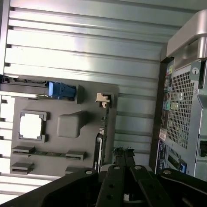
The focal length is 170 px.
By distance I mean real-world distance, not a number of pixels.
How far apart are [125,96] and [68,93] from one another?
0.133 meters

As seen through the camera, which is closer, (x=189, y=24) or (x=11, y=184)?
(x=189, y=24)

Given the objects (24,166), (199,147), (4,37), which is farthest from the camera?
(4,37)

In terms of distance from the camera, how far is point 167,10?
356 millimetres

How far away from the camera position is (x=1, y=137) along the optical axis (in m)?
0.385

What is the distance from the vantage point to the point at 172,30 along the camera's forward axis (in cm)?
35.6

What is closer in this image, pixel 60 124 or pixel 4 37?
pixel 60 124

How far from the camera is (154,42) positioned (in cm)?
35.9

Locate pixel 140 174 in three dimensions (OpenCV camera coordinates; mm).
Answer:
(22, 43, 100)

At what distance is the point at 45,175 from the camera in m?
0.377

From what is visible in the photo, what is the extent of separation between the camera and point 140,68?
1.189 ft

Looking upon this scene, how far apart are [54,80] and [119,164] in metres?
0.296

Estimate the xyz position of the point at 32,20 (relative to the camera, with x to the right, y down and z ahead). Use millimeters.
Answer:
(-152, -180, 375)

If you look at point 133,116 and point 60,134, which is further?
point 133,116

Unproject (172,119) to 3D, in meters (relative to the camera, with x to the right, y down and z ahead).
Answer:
(0.120, 0.028, 0.286)

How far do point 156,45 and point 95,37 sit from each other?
0.431 feet

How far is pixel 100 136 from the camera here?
11.90 inches

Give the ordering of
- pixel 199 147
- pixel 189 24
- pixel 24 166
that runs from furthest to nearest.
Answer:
pixel 24 166
pixel 189 24
pixel 199 147

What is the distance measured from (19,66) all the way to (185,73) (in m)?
0.335

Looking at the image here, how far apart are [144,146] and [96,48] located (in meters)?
0.236

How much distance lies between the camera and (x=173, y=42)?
280 mm

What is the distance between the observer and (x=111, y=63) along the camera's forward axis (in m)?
0.366

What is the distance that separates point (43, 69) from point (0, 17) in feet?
0.480
